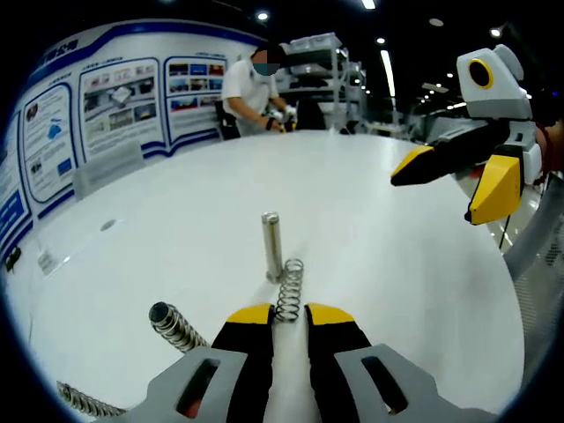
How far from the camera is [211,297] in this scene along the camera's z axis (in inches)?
5.15

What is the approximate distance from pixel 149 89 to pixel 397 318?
7.791ft

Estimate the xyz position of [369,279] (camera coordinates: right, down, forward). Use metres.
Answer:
(0.070, 0.053, 0.140)

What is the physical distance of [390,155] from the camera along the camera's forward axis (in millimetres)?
602

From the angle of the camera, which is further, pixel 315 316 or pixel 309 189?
pixel 309 189

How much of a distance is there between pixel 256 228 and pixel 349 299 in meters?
0.131

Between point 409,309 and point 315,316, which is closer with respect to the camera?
point 315,316

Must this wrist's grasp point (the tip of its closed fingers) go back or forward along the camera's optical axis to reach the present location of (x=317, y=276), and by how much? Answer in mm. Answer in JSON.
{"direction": "forward", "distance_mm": 34}

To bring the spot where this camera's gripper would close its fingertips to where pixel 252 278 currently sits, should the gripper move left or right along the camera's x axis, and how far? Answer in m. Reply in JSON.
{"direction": "left", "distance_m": 0.032}

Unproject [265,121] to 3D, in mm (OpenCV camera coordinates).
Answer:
(-142, -663, 1182)

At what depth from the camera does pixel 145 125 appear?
1.390 m

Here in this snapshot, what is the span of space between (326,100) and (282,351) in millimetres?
3785

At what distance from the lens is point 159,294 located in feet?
0.417

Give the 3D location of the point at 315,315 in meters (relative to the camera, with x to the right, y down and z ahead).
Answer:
(0.016, 0.051, 0.087)

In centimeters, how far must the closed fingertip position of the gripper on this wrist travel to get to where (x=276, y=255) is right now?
3.7

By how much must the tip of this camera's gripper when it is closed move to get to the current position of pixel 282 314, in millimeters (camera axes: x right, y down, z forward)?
(-6, 9, 1)

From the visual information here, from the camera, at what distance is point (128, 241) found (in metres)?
0.195

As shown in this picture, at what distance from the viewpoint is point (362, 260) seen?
6.32 inches

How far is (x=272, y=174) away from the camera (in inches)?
15.34

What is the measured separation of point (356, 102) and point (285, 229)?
3596 millimetres

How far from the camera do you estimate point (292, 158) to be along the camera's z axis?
0.530 m

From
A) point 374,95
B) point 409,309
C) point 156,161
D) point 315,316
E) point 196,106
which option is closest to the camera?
point 315,316

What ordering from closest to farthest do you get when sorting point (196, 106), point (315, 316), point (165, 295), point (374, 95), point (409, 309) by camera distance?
point (315, 316), point (409, 309), point (165, 295), point (196, 106), point (374, 95)

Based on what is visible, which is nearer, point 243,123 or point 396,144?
point 396,144

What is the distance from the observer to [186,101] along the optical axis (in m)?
1.689

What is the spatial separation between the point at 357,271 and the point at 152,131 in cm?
222.8

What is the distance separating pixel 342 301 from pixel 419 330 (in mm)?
67
